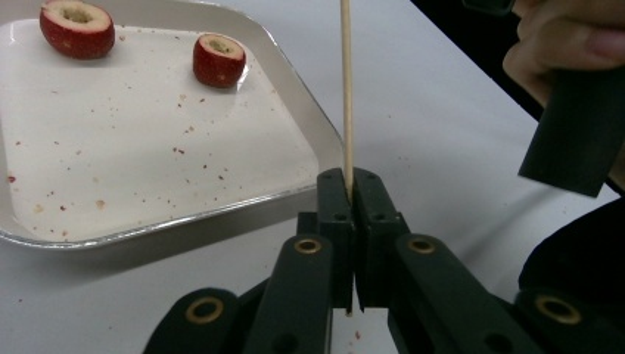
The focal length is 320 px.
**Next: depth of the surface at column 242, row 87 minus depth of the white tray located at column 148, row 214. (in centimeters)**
6.9 centimetres

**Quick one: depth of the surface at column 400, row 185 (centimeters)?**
20.8 centimetres

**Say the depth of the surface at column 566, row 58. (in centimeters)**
10.1 centimetres

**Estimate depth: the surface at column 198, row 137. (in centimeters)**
16.1 centimetres

